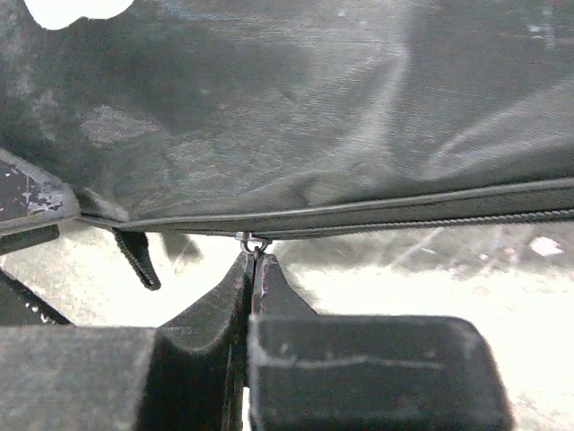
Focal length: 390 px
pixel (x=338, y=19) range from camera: 12.1 cm
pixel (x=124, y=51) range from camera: 14.7 cm
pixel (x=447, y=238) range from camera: 13.9 cm
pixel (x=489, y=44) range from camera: 10.5 cm
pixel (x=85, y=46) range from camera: 15.6 cm
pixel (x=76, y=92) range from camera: 15.9 cm
